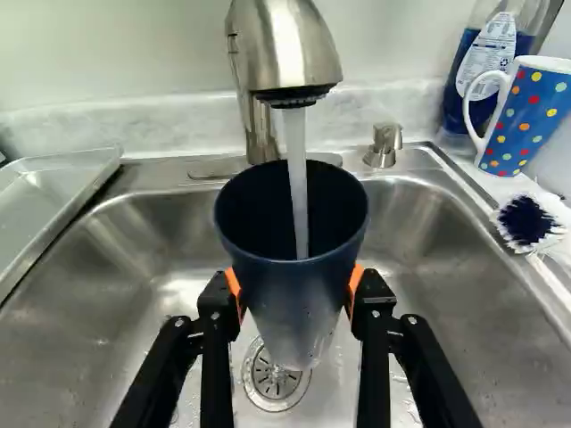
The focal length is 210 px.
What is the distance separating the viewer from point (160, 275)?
0.41m

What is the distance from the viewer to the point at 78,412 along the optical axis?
0.26 meters

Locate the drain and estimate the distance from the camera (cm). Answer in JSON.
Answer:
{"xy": [276, 379], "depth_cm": 33.8}

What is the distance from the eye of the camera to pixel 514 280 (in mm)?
214

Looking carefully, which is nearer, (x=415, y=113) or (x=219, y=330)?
(x=219, y=330)

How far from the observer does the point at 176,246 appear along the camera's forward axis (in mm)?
393

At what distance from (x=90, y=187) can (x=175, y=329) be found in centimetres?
32.5

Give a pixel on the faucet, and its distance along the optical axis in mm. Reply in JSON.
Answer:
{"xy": [287, 45], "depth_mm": 95}

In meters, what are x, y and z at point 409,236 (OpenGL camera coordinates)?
(0.190, -0.022, -0.349)

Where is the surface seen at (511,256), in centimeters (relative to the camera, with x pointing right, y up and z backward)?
(23.6, -3.6, -22.6)

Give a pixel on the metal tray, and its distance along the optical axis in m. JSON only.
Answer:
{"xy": [53, 192], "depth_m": 0.341}

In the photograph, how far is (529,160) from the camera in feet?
0.96

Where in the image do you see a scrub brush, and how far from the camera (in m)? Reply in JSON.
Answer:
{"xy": [527, 221], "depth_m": 0.211}

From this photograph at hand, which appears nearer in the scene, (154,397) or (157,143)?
(154,397)

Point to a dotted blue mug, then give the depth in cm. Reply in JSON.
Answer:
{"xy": [525, 115], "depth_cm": 25.8}

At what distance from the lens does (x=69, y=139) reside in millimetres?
385

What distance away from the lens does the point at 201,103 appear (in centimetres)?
36.7

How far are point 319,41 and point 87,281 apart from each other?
385 mm

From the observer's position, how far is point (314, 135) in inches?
16.01

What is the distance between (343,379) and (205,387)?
12.41 inches

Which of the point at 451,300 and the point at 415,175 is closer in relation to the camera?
the point at 451,300

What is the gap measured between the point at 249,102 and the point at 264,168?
6.89 inches

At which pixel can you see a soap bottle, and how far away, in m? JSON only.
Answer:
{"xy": [485, 66], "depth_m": 0.290}
